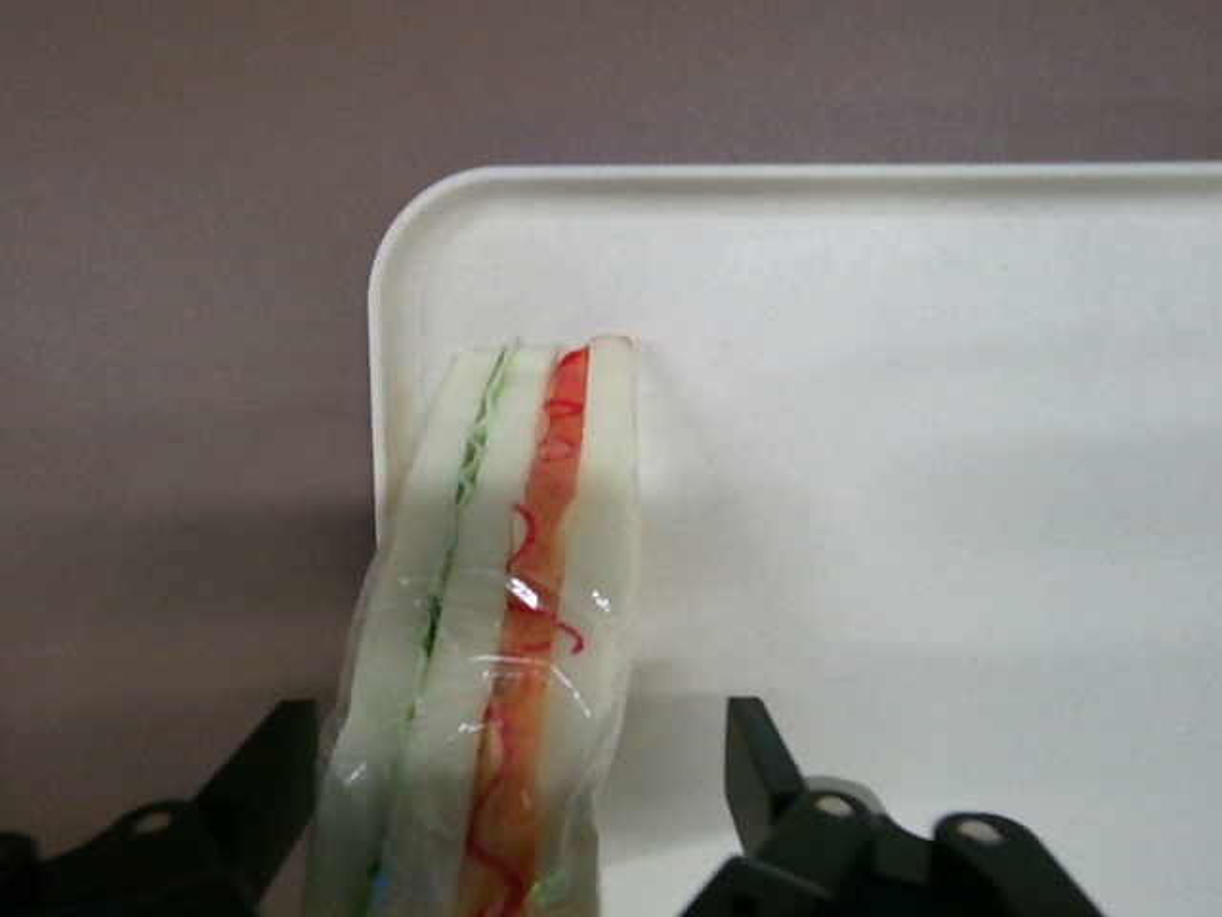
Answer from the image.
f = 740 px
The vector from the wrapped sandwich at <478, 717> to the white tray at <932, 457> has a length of 14 centimeters.
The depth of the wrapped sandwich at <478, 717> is 13 centimeters.
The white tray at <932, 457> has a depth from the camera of 20 centimeters.
